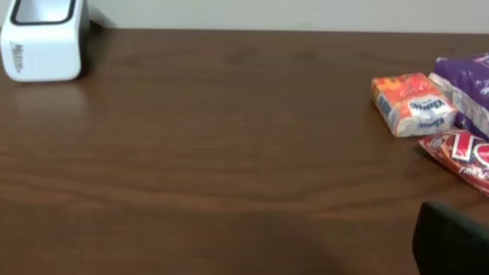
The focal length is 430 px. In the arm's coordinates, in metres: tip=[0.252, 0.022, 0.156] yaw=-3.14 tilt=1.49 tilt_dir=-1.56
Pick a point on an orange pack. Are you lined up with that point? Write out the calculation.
Orange pack: at (412, 104)
Spot straight below the gripper: below the picture
Gap right in the picture ≈ 0.198 m
Gap up in the picture ≈ 0.271 m
Picture right, in the arm's axes = (cos(yaw), sin(yaw)) = (cos(-3.14), sin(-3.14)) = (-1.000, -0.002)
Picture up, in the arm's axes = (-sin(yaw), cos(yaw)) = (0.002, -1.000)
Move = gap right × picture right + gap up × picture up = 0.198 × (-1.000, -0.002) + 0.271 × (0.002, -1.000) = (-0.197, -0.271) m
Goal = tip + move = (0.252, 0.022) + (-0.197, -0.271) = (0.055, -0.249) m
Distance to move = √((-0.197)² + (-0.271)²) = 0.335 m
Lined up (within 0.02 m)? 0.335 ≥ 0.02, so no
